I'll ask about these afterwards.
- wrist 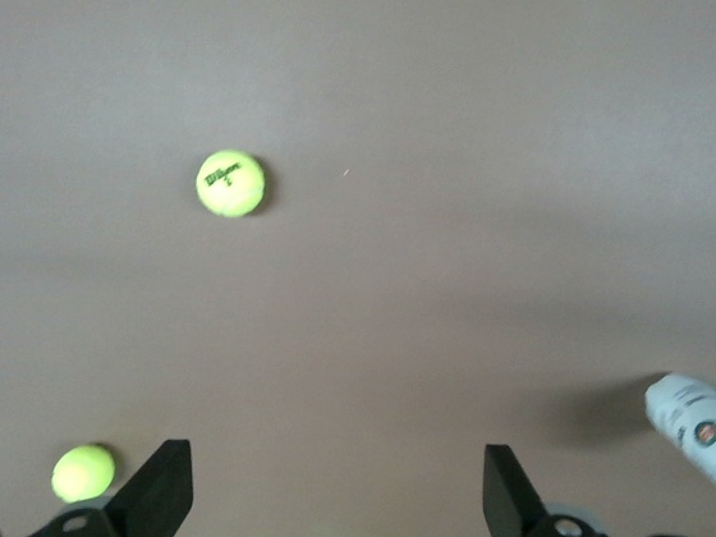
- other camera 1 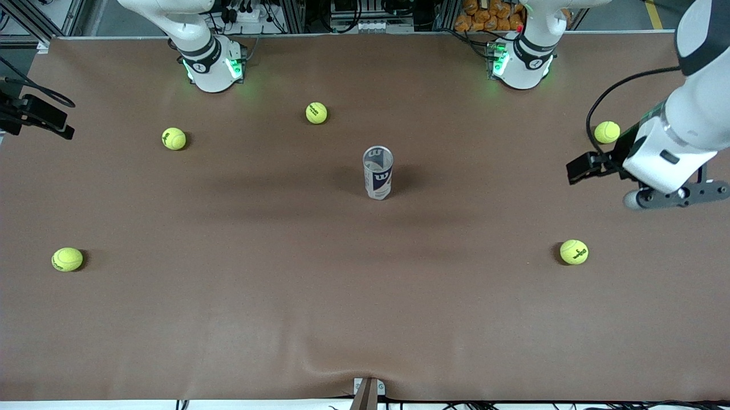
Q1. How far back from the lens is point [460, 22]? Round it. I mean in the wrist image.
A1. about 20 in

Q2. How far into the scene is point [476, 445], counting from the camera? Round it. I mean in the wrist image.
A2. about 24 in

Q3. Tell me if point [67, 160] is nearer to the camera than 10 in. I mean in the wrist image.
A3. no

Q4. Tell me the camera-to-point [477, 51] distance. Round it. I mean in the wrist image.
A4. about 21 in

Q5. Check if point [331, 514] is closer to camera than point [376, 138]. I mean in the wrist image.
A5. no

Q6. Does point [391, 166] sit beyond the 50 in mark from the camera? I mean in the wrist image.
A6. no

